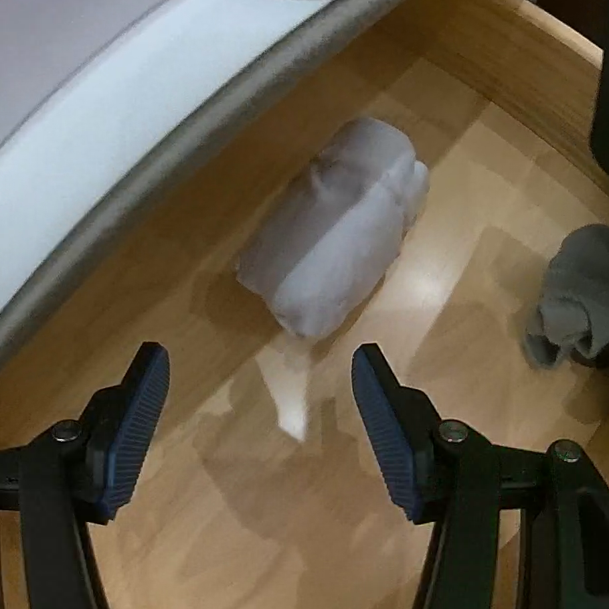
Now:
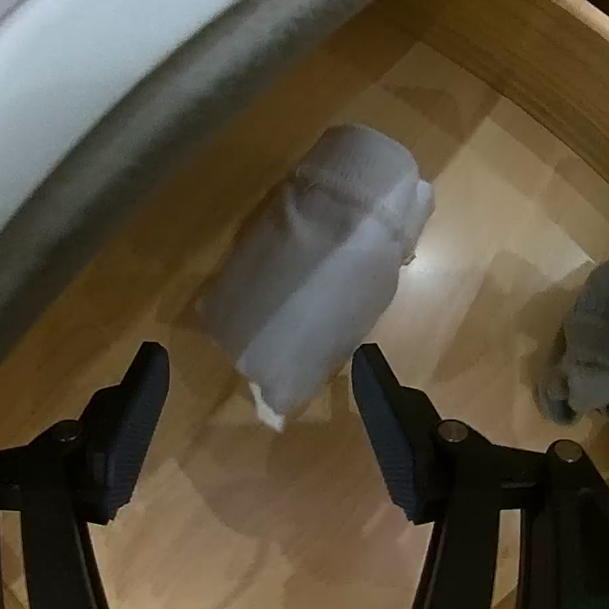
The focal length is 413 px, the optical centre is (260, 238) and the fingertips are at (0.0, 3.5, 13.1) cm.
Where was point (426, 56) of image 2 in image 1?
[427, 69]
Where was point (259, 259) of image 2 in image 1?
[292, 218]
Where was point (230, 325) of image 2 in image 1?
[266, 272]
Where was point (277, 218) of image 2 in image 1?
[305, 187]
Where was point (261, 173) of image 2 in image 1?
[290, 162]
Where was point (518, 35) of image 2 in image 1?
[501, 49]
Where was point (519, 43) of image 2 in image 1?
[502, 55]
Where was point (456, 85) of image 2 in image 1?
[450, 93]
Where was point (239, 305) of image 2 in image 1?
[271, 259]
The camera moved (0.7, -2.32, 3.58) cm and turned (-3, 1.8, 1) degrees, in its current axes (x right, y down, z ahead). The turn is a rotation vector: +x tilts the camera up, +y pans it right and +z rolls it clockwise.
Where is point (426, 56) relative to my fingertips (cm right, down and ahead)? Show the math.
In image 1: (427, 69)
Lens distortion: large, but it mostly cancels out here
With the camera's turn undone = (427, 69) rotated by (3, -1.8, -1) degrees = (413, 43)
Shift in x = 413 - 426 = -13 px
Pixels from centre = 413 - 260 = 153 px
Depth = (focal length · move right - pixels from centre · move ahead) / shift = (413 · 0.7 - 153 · 3.58) / (-13) = (289.1 - 547.74) / (-13) = -258.64 / (-13) = 19.9 cm
Right of the camera ≈ 9.2 cm
Down from the camera ≈ -10.1 cm
Offset = (right, down, depth) - fingertips = (9.2, -10.1, 19.9) - (0.0, 3.5, 13.1) = (9.2, -13.6, 6.8) cm
Between the fingers? no
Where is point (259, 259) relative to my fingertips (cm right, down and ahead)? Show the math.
In image 1: (292, 218)
Lens distortion: small
With the camera's turn undone = (292, 218) rotated by (3, -1.8, -1) degrees = (279, 196)
Shift in y = 196 - 259 = -63 px
Pixels from centre = 196 - 238 = -42 px
Depth = (focal length · move down - pixels from centre · move ahead) / shift = (413 · (-2.32) - (-42) · 3.58) / (-63) = (-958.16 - (-150.36)) / (-63) = -807.8 / (-63) = 12.8 cm
Right of the camera = (x - centre x) · depth / focal length = (259 - 260) · 12.8 / 413 = 0.0 cm
Down from the camera = (y - centre y) · depth / focal length = (259 - 238) · 12.8 / 413 = 0.7 cm
Offset = (right, down, depth) - fingertips = (0.0, 0.7, 12.8) - (0.0, 3.5, 13.1) = (0.0, -2.8, -0.3) cm
Between the fingers? no
